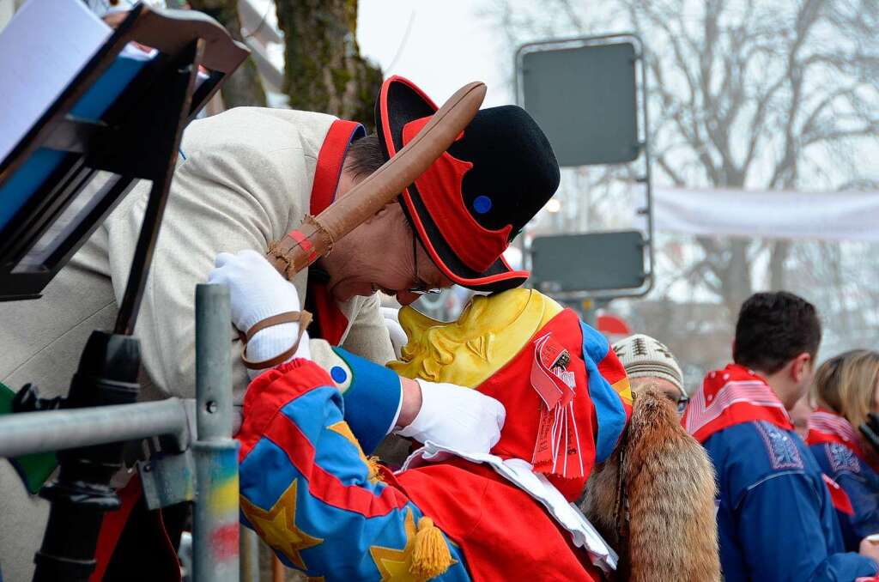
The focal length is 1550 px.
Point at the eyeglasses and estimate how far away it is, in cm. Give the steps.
Pixel: (416, 281)
Endpoints: (412, 229), (425, 294)
Span in the image = sqrt((425 - 412)^2 + (294 - 229)^2) = 66 px
Physical span: about 9.5 cm
Distance = focal length * physical span / span in the image = 1550 * 9.5 / 66 = 223.1 cm
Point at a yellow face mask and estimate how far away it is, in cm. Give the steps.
Pixel: (472, 336)
Endpoints: (390, 366), (560, 305)
Span in the image = sqrt((560 - 390)^2 + (366 - 305)^2) = 181 px
Physical span: about 24.7 cm
Distance = focal length * physical span / span in the image = 1550 * 24.7 / 181 = 211.5 cm
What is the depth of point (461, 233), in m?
2.12
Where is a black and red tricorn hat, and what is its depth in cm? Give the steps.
Pixel: (470, 184)
Endpoints: (407, 79), (519, 283)
Span in the image = sqrt((519 - 407)^2 + (283 - 79)^2) = 233 px
Physical span: about 31.8 cm
Distance = focal length * physical span / span in the image = 1550 * 31.8 / 233 = 211.5 cm
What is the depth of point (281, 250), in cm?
189.2
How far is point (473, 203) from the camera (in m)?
2.11
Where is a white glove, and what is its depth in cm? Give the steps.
Pixel: (259, 303)
Endpoints: (227, 252), (290, 359)
Span in the image = sqrt((290 - 227)^2 + (359 - 252)^2) = 124 px
Physical span: about 14.2 cm
Distance = focal length * physical span / span in the image = 1550 * 14.2 / 124 = 177.5 cm
